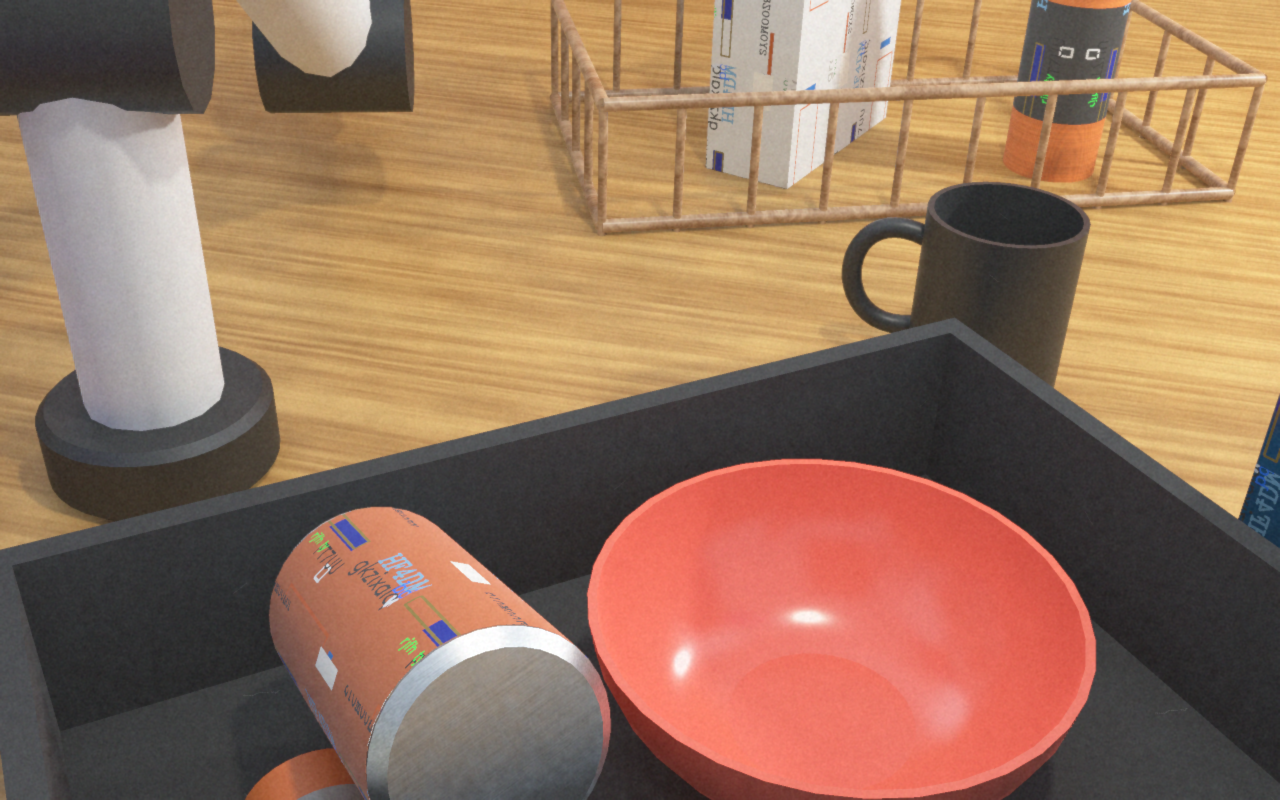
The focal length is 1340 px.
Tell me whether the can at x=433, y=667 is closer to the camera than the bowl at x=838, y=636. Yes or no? yes
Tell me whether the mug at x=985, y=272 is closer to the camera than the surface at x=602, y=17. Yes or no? yes
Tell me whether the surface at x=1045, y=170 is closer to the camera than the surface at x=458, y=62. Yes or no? yes
